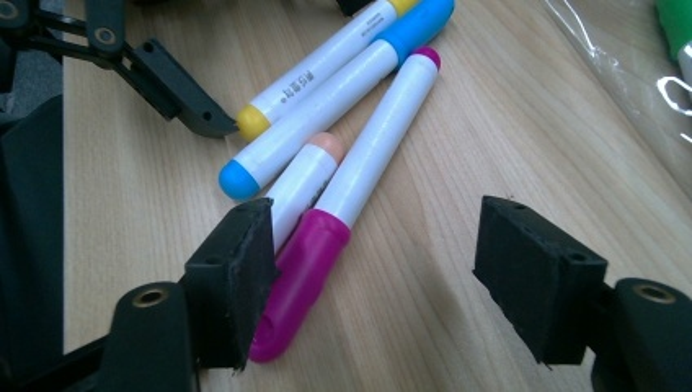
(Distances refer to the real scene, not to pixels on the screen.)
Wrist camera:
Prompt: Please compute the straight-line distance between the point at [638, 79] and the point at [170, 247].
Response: 8.1 in

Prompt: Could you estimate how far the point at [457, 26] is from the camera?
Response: 6.8 in

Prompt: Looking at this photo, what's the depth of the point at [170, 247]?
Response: 4.9 in

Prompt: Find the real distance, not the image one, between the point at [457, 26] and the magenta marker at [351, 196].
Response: 4.5 in

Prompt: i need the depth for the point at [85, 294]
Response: 4.7 in

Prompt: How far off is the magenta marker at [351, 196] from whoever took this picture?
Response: 4.6 in

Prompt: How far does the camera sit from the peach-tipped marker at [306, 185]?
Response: 4.7 in

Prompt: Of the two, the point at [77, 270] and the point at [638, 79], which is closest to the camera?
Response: The point at [77, 270]

